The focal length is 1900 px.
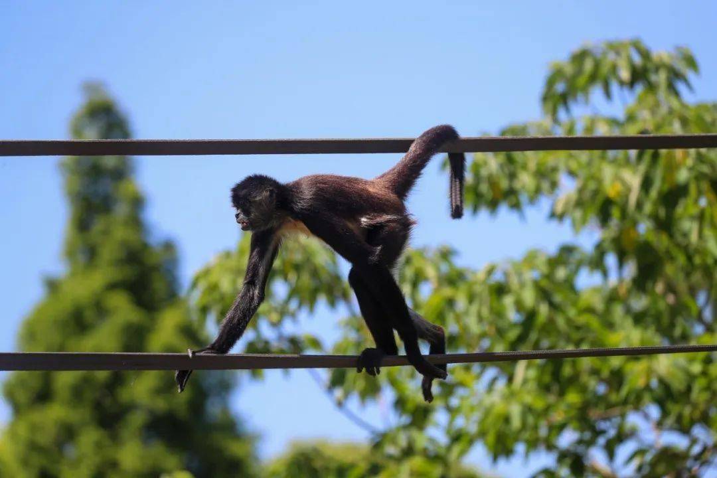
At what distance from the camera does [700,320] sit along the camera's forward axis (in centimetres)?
1850

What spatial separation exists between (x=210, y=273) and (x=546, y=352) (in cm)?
866

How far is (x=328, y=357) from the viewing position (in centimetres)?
920

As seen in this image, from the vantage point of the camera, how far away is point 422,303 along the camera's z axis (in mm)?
17766

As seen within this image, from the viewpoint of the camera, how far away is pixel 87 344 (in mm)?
48125

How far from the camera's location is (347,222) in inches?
472

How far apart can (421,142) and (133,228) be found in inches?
1694

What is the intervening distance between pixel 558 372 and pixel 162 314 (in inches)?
1417

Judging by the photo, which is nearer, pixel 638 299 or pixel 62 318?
pixel 638 299

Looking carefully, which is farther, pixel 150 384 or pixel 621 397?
pixel 150 384

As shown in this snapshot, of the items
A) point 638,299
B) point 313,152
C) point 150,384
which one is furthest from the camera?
point 150,384

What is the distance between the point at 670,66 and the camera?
1887cm

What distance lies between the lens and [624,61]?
61.0 ft

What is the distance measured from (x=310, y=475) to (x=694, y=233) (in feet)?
13.4

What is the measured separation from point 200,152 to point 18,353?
2.42 meters

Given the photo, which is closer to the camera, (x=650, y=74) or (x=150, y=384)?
(x=650, y=74)

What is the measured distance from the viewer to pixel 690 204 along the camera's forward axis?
1637 centimetres

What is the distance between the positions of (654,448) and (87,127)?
131 ft

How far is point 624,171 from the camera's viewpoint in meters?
16.8

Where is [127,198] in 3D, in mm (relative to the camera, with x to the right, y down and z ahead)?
(-6797, -1183, 56031)

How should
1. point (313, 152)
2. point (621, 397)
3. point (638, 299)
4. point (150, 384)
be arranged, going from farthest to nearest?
1. point (150, 384)
2. point (638, 299)
3. point (621, 397)
4. point (313, 152)

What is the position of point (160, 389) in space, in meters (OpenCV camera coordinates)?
(-5.09, 3.86, 48.87)

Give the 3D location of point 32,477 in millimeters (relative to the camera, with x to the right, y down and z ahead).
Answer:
(-7807, 5706, 45594)
